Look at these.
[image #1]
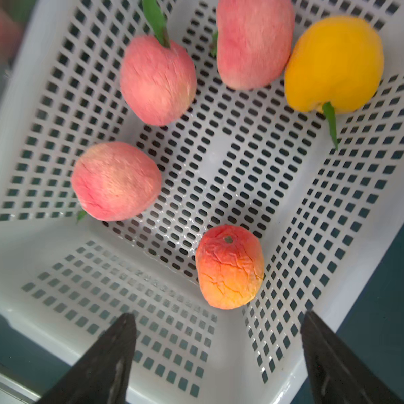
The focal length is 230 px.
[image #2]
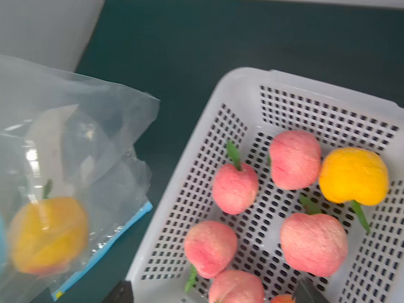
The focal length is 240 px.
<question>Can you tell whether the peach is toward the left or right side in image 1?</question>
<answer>left</answer>
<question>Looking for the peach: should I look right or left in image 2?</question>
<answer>right</answer>
